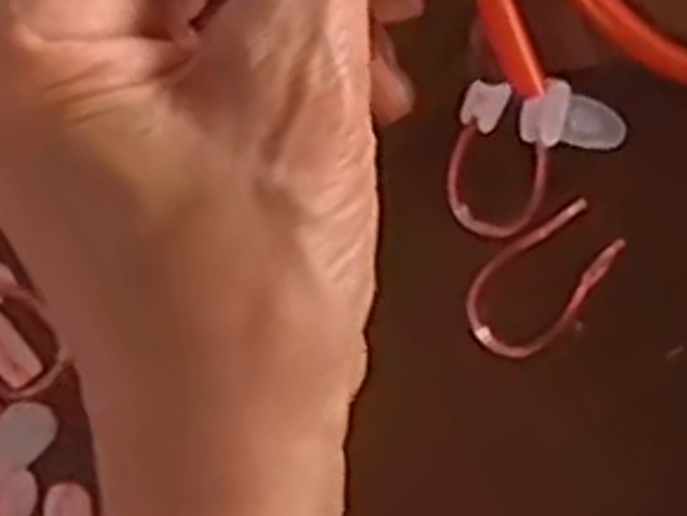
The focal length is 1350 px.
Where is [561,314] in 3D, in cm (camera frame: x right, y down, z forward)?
(4.6, 1.2, 28.7)

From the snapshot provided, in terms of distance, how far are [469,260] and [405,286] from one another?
0.048ft

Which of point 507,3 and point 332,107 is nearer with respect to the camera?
point 332,107

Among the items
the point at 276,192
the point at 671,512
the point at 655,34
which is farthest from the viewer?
the point at 671,512

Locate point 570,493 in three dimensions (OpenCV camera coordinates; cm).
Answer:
(4.8, 5.0, 28.5)

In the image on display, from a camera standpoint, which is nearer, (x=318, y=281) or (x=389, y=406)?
(x=318, y=281)

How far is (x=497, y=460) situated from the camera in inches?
11.26

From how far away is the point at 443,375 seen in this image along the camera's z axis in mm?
287

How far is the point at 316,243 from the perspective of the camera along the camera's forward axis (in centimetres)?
20.9

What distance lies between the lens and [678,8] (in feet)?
0.775

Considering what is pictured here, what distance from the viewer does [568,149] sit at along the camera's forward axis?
0.288 m

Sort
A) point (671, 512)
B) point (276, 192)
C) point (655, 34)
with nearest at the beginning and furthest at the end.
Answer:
point (276, 192) → point (655, 34) → point (671, 512)

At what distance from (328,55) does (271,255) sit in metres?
0.032

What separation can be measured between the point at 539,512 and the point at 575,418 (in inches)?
0.82

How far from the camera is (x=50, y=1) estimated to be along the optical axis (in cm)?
21.7

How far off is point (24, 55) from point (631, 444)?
0.489ft

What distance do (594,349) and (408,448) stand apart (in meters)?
0.044

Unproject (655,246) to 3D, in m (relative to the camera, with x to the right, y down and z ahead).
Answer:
(0.067, -0.002, 0.284)

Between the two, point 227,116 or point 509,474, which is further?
point 509,474

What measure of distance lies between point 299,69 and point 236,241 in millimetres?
28

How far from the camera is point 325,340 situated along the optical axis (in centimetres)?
21.3

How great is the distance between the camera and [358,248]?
0.719 ft

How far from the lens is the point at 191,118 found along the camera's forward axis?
209 mm
